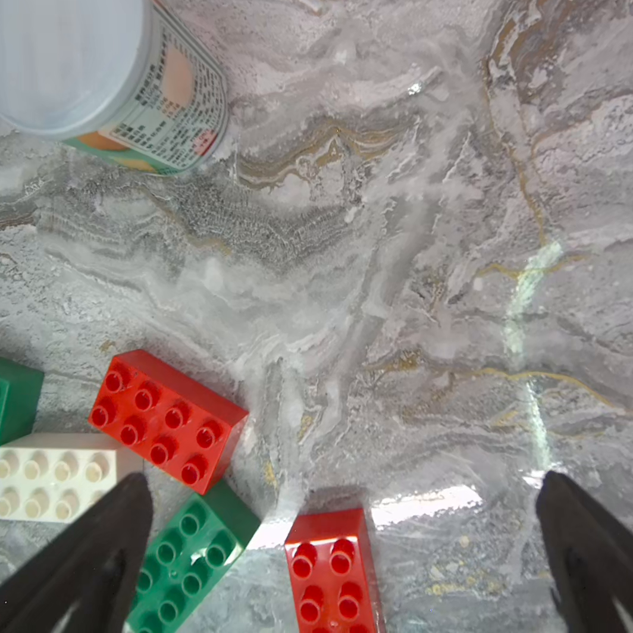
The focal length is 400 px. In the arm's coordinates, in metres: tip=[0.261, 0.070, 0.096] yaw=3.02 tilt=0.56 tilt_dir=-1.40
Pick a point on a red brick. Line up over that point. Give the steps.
Red brick: at (328, 569)
Where the gripper would land: (376, 405)
Gap right in the image ≈ -0.018 m
Gap up in the image ≈ -0.059 m
Image right, in the arm's axes = (cos(yaw), sin(yaw)) = (cos(3.02), sin(3.02)) = (-0.993, 0.121)
Image up, in the arm's axes = (-sin(yaw), cos(yaw)) = (-0.121, -0.993)
Move = gap right * image right + gap up * image up = -0.018 * (-0.993, 0.121) + (-0.059) * (-0.121, -0.993) = (0.025, 0.056) m
Target = tip + move = (0.261, 0.070) + (0.025, 0.056) = (0.286, 0.126) m
Distance to move = sqrt(0.025^2 + 0.056^2) = 0.061 m
Lined up before moving (within 0.02 m)? 0.061 >= 0.02, so no
